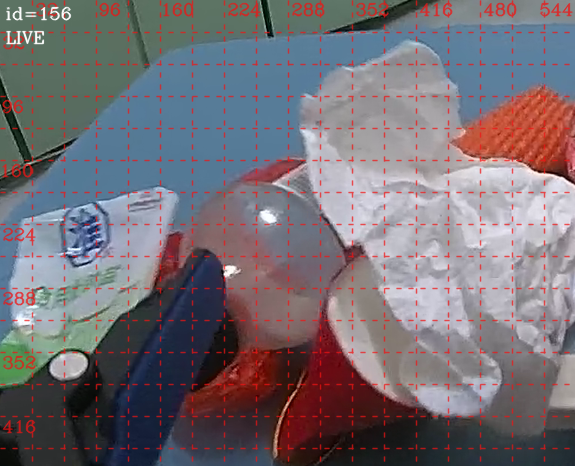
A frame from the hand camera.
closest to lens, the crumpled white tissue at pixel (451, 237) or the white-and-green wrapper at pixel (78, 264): The crumpled white tissue.
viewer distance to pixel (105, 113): 1.6 ft.
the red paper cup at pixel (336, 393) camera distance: 0.5 ft.
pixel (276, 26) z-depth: 5.5 ft.
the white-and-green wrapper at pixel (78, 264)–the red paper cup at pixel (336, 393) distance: 0.6 ft.
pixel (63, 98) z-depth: 4.6 ft.
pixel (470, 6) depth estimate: 6.2 ft.
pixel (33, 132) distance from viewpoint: 4.6 ft.
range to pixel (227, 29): 5.2 ft.
